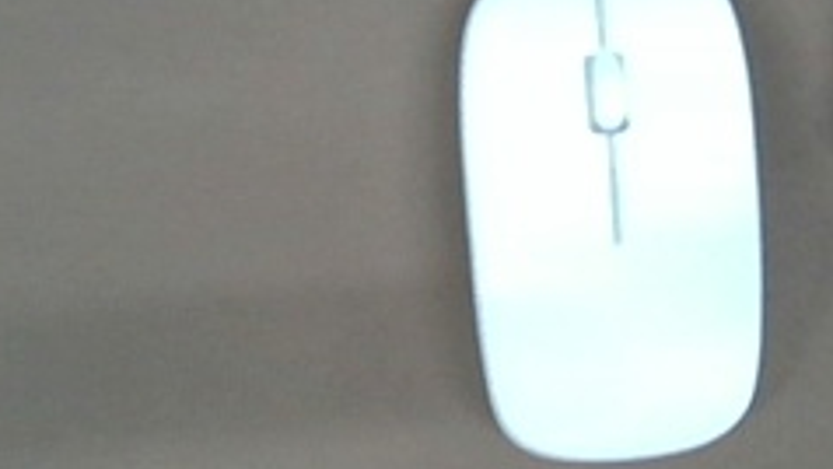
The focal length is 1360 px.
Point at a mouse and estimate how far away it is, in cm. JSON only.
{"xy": [600, 64], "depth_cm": 28.0}
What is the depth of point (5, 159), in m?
0.30
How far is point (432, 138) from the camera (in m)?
0.30
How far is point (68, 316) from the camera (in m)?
0.31
